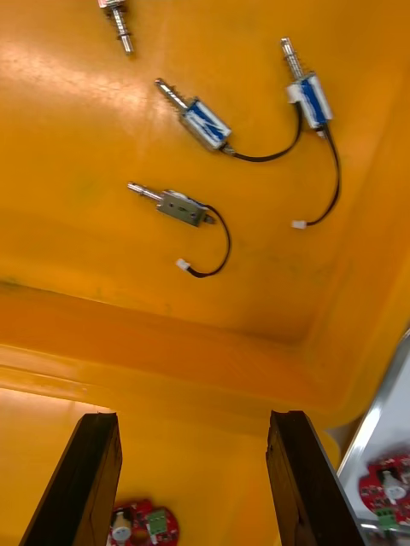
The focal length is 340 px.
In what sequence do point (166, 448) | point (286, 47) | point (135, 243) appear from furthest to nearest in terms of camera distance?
point (166, 448)
point (135, 243)
point (286, 47)

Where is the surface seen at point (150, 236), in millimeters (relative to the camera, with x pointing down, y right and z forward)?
(-20, -32, 235)

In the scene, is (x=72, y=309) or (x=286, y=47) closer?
(x=286, y=47)

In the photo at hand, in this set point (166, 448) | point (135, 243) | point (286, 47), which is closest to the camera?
point (286, 47)

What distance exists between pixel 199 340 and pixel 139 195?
0.109 m

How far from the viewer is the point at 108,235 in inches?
9.21

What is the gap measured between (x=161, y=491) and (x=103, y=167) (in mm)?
288

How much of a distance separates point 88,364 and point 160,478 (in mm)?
178

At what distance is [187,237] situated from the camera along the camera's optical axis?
0.772 feet

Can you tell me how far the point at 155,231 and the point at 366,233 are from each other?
140mm

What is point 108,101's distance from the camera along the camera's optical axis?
0.207 meters

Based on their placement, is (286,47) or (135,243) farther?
(135,243)

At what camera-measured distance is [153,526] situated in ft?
0.997

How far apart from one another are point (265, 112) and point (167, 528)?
36.7cm

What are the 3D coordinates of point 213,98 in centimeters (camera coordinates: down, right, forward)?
(-10.4, 1.0, 20.8)

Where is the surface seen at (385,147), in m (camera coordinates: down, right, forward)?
(-0.076, 0.122, 0.214)

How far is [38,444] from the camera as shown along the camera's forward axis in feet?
0.940

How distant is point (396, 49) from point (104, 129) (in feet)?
0.610

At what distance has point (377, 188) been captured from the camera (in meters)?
0.215

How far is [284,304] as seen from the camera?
25.2 cm

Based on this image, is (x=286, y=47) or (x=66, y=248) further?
(x=66, y=248)

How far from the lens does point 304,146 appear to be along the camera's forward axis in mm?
218

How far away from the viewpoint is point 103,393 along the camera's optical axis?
196 mm
